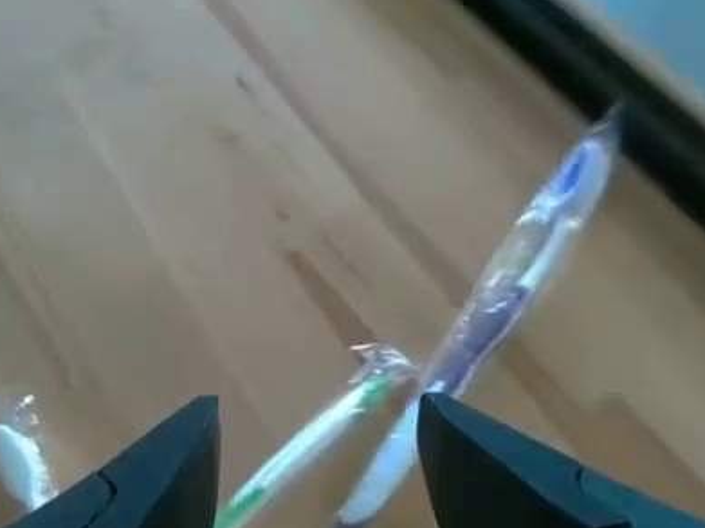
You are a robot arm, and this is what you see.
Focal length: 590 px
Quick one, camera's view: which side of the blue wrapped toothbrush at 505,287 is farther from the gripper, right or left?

right

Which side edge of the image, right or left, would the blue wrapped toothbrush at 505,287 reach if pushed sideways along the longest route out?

left

